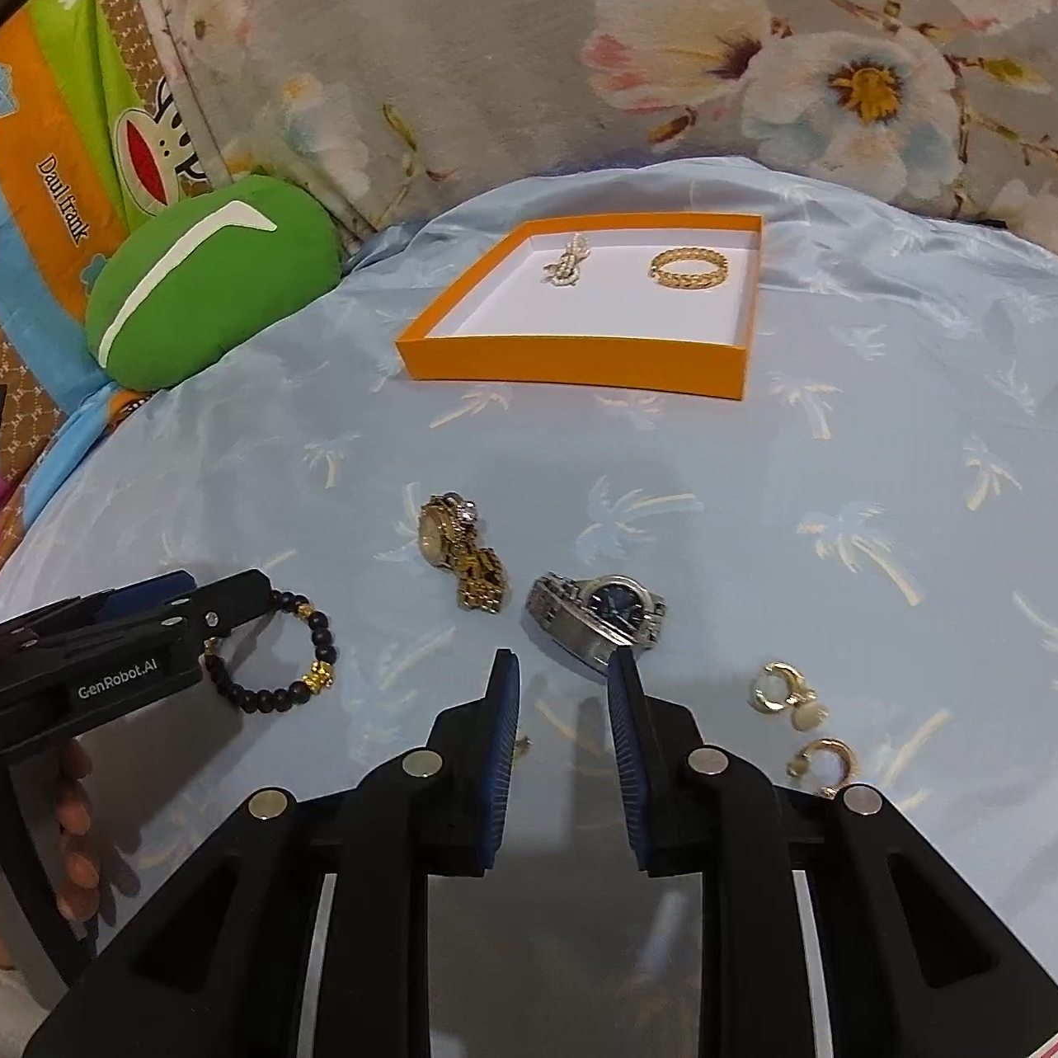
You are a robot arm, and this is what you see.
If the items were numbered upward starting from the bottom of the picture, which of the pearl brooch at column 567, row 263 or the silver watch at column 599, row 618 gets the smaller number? The silver watch.
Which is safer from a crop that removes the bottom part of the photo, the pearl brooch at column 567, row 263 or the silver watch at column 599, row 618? The pearl brooch.
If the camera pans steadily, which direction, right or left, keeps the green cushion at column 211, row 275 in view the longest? Left.
